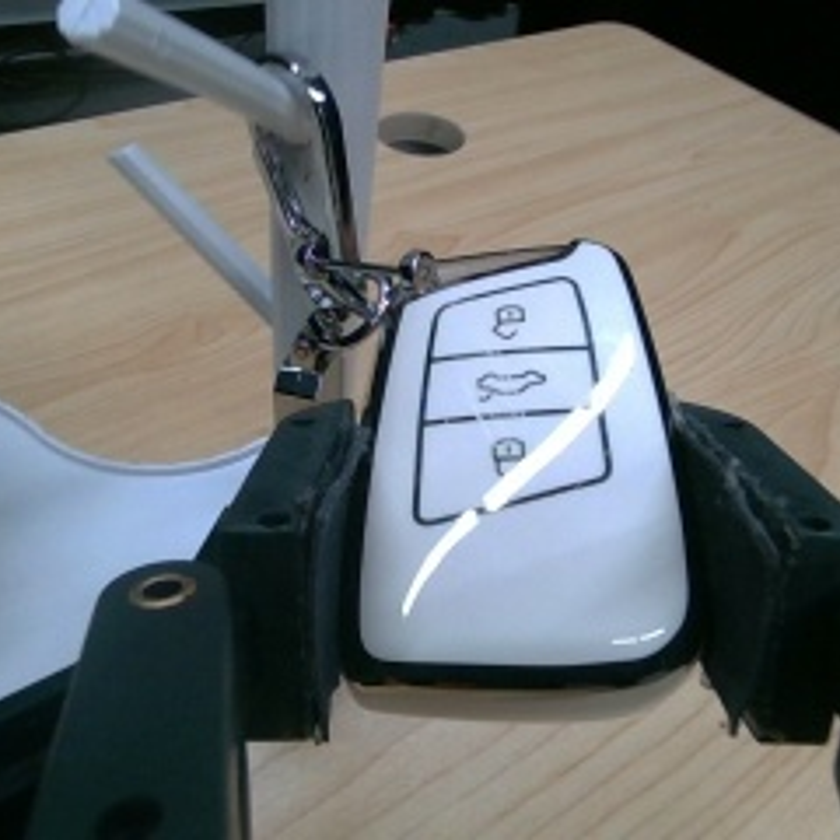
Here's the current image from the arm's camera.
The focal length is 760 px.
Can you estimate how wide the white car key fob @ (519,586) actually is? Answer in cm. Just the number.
3.7
